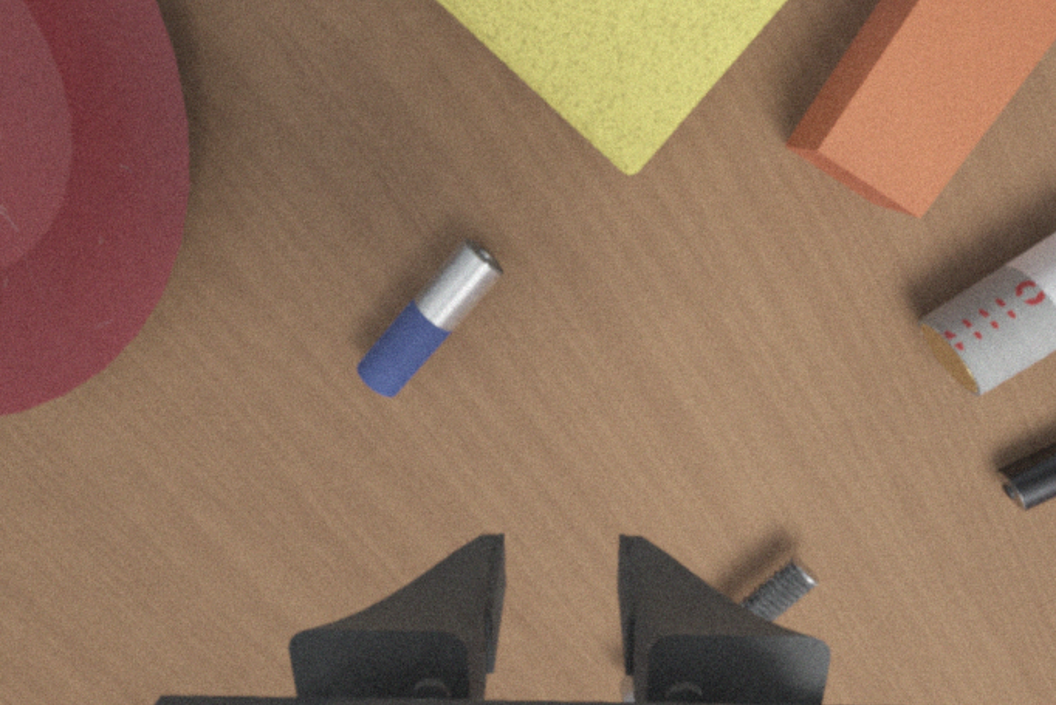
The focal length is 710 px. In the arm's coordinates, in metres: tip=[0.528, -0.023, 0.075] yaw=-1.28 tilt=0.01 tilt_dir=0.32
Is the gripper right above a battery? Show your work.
Battery: at (429, 318)
Spot straight below the gripper: (564, 407)
Offset right in the picture ≈ -0.037 m
Offset up in the picture ≈ 0.032 m
Picture right, in the arm's axes = (cos(yaw), sin(yaw)) = (cos(-1.28), sin(-1.28)) = (0.287, -0.958)
Picture up, in the arm's axes = (-sin(yaw), cos(yaw)) = (0.958, 0.287)
Move = offset right × picture right + offset up × picture up = -0.037 × (0.287, -0.958) + 0.032 × (0.958, 0.287) = (0.020, 0.045) m
New position = tip + move = (0.528, -0.023) + (0.020, 0.045) = (0.548, 0.022) m
Length of the move = √(0.020² + 0.045²) = 0.049 m
Lined up (within 0.02 m)? 0.049 ≥ 0.02, so no
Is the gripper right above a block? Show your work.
Block: at (926, 82)
Spot straight below the gripper: (564, 407)
Offset right in the picture ≈ 0.081 m
Offset up in the picture ≈ 0.092 m
Picture right, in the arm's axes = (cos(yaw), sin(yaw)) = (cos(-1.28), sin(-1.28)) = (0.287, -0.958)
Picture up, in the arm's axes = (-sin(yaw), cos(yaw)) = (0.958, 0.287)
Move = offset right × picture right + offset up × picture up = 0.081 × (0.287, -0.958) + 0.092 × (0.958, 0.287) = (0.111, -0.051) m
New position = tip + move = (0.528, -0.023) + (0.111, -0.051) = (0.639, -0.074) m
Length of the move = √(0.111² + (-0.051)²) = 0.122 m
Lined up (within 0.02 m)? 0.122 ≥ 0.02, so no
